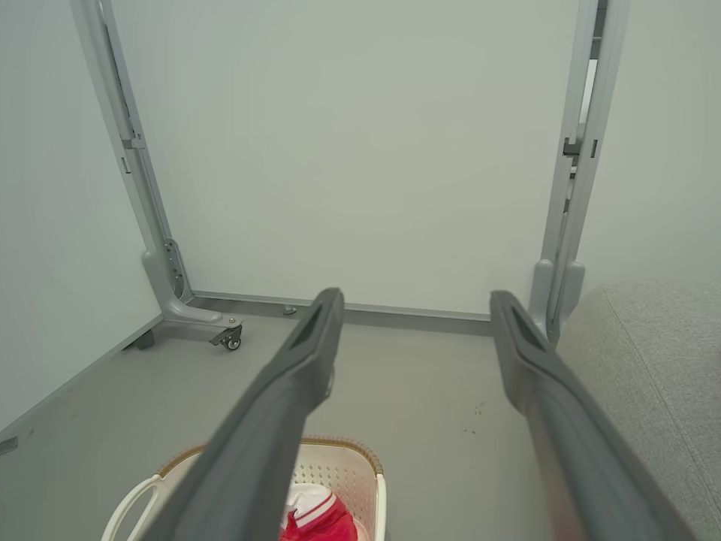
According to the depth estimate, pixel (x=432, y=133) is 75.0 cm from the camera.
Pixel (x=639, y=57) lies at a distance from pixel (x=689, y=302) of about 47.4 cm.
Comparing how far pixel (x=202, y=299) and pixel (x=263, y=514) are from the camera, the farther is pixel (x=202, y=299).
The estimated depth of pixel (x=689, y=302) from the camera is 39.4 cm.
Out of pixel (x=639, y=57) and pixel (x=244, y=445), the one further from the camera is pixel (x=639, y=57).
